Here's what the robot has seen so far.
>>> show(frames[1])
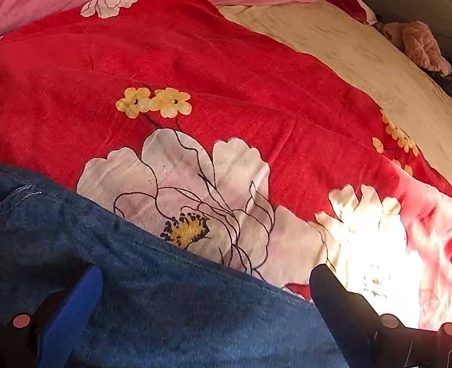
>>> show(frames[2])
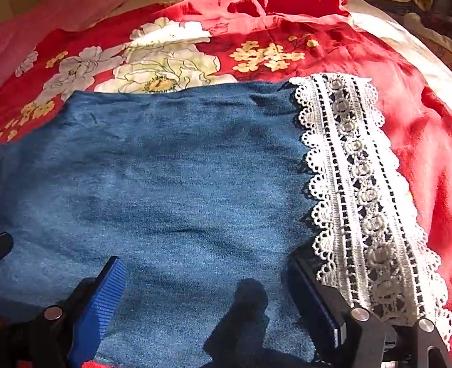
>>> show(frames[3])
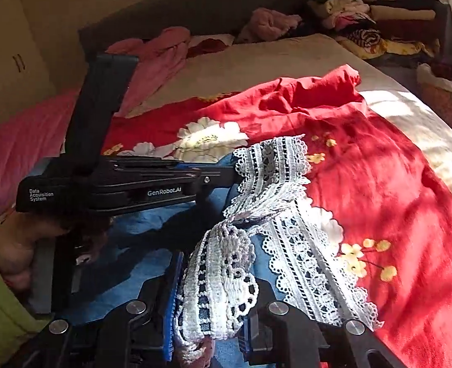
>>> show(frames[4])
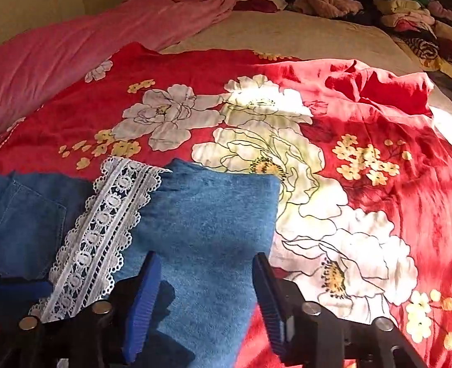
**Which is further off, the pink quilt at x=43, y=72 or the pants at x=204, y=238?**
The pink quilt.

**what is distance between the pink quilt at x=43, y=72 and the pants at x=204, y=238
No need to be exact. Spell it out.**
Sixty centimetres.

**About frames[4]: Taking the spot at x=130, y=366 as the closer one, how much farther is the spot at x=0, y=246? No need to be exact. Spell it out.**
Six centimetres.

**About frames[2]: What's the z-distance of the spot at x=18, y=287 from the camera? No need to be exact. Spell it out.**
Thirteen centimetres.

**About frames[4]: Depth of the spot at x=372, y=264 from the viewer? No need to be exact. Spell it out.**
Eighteen centimetres.

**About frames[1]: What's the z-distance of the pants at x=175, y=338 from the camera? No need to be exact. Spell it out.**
Ten centimetres.

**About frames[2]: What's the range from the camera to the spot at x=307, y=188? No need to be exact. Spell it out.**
Fifteen centimetres.

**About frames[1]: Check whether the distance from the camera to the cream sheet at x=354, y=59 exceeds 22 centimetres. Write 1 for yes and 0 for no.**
1

